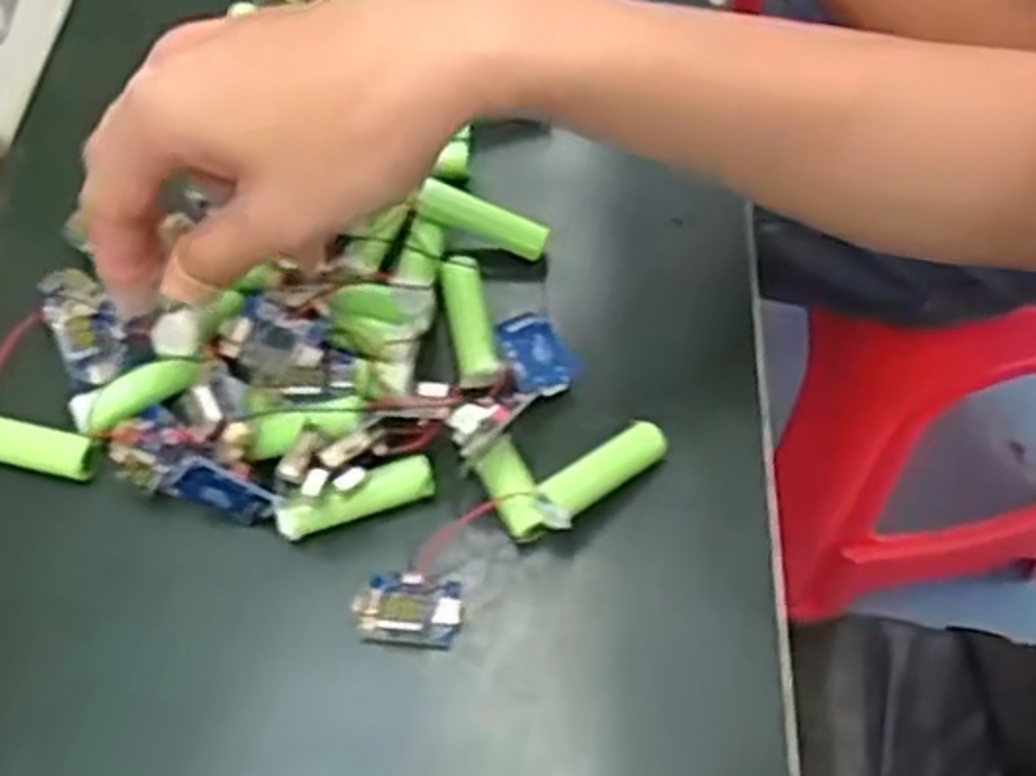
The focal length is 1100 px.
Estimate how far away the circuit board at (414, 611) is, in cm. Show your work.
Opposite edges: (352, 604), (463, 615)
Physical size ≈ 3.5 cm
Size in pixels = √((463 - 352)² + (615 - 604)²) = 112 px
Distance from the camera = focal length × physical size / size in pixels = 1100 × 3.5 / 112 = 34.4 cm
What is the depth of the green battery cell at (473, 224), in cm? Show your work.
Opposite edges: (416, 193), (546, 249)
Physical size ≈ 5.3 cm
Size in pixels = √((546 - 416)² + (249 - 193)²) = 142 px
Distance from the camera = focal length × physical size / size in pixels = 1100 × 5.3 / 142 = 41.1 cm
